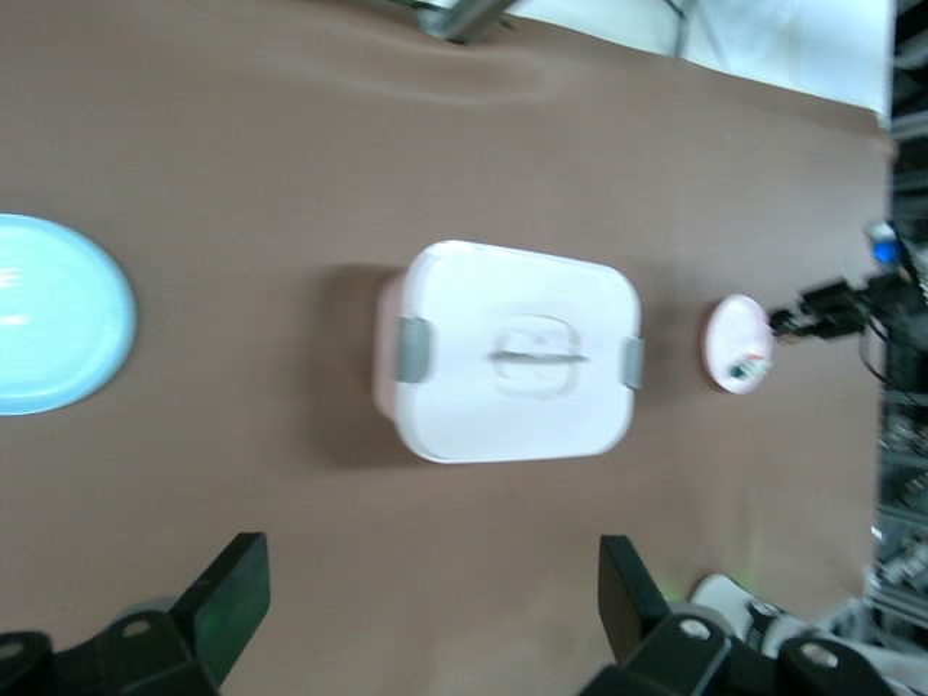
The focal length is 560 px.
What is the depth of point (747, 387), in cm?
109.7
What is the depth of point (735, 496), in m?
1.121
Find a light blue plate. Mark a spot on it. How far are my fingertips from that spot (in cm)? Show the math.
Where the fingertips would meet: at (433, 566), depth ≈ 16.4 cm
Light blue plate: at (65, 296), depth ≈ 54.6 cm
Ahead = object depth − fingertip depth = 54.6 − 16.4 = 38.2 cm
Right of the fingertips ≈ -38.5 cm
Down from the fingertips ≈ -11.9 cm
Distance = √(ahead² + right² + down²) = √(38.2² + (-38.5)² + (-11.9)²) = 55.5 cm
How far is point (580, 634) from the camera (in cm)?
92.7
